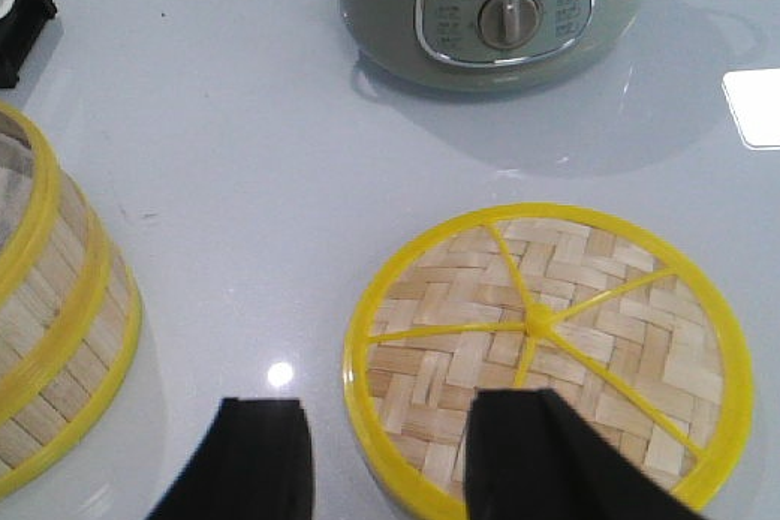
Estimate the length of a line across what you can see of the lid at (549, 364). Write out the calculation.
Real size ≈ 21.5 cm
Edges: (347, 398), (740, 333)
Apparent size = sqrt((740 - 347)^2 + (398 - 333)^2) = 398 px
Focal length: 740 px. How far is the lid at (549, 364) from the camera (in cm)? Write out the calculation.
Depth = focal length * real size / apparent size = 740 * 21.5 / 398 = 40.0 cm
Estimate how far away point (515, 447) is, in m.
0.097
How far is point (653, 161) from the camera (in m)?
0.513
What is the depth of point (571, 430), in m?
0.097
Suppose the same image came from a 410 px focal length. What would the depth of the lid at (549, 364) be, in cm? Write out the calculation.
Depth = focal length * real size / apparent size = 410 * 21.5 / 398 = 22.1 cm
